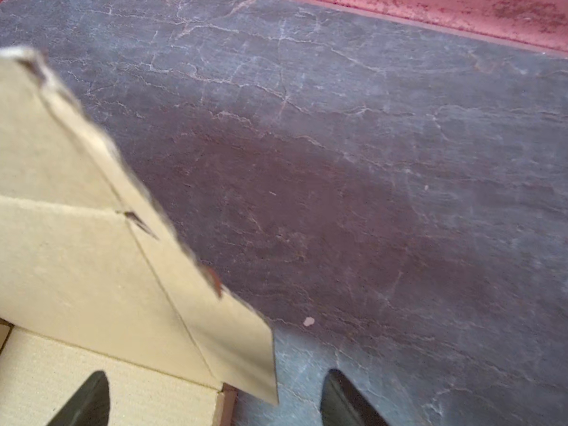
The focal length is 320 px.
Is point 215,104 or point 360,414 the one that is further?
point 215,104

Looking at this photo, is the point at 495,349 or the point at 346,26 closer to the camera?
the point at 495,349

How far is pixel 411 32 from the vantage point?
341 mm

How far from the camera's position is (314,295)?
23.9cm

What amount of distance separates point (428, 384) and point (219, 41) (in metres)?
0.35

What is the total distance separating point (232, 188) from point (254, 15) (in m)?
0.22

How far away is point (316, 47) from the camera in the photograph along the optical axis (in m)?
0.34

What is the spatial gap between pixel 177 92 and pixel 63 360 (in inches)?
10.28

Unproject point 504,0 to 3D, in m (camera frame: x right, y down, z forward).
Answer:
(0.184, -0.174, 0.328)

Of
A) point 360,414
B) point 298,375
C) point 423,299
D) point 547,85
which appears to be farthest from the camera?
point 547,85

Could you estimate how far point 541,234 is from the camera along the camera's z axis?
0.26 metres

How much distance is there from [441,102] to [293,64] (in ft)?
0.44

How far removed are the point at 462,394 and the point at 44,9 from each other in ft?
2.13

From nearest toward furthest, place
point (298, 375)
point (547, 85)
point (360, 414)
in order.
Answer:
point (360, 414), point (298, 375), point (547, 85)

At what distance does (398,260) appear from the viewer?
0.25 metres

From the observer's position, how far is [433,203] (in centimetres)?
26.6

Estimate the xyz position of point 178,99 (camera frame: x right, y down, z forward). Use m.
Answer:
(-0.114, -0.114, 0.325)

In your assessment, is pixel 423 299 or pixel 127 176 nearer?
pixel 127 176

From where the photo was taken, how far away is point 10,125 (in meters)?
0.05

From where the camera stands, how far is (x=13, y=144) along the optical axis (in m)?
0.05

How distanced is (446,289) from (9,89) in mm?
254

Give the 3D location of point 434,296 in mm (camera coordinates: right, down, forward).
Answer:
(94, 51, 239)

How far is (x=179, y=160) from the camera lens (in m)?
0.29
